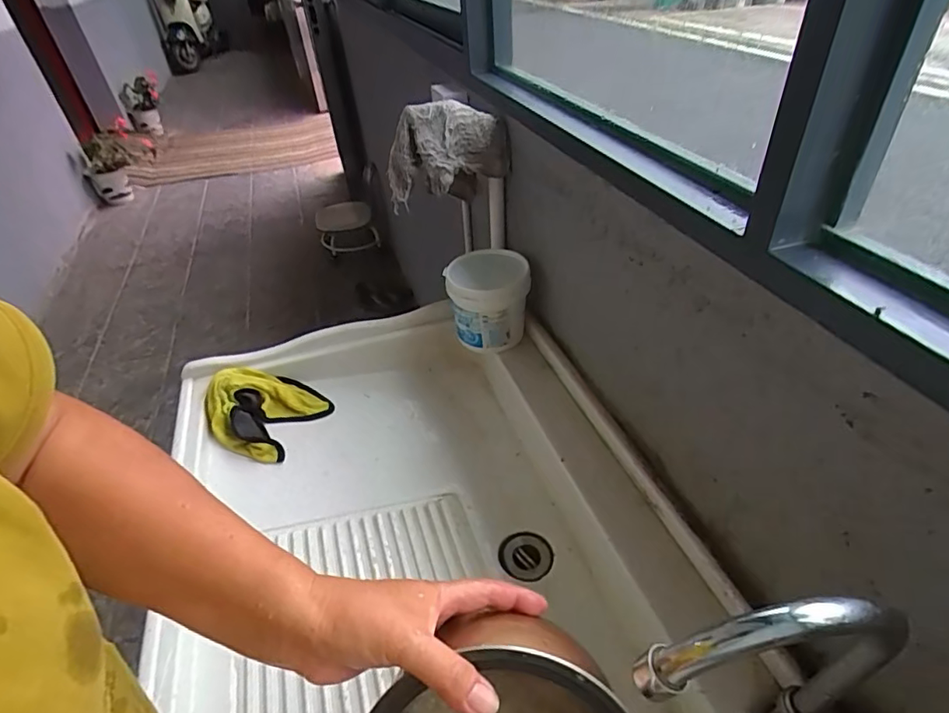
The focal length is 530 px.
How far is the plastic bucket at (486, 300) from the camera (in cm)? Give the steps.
Endpoints: (488, 248), (488, 351)
Actual size ≈ 16.3 cm
Size in the image = 351 - 248 = 103 px
Distance = focal length * actual size / size in the image = 530 * 16.3 / 103 = 83.9 cm
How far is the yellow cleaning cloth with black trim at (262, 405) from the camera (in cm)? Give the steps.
Endpoints: (204, 410), (334, 410)
Actual size ≈ 19.5 cm
Size in the image = 334 - 204 = 130 px
Distance = focal length * actual size / size in the image = 530 * 19.5 / 130 = 79.5 cm
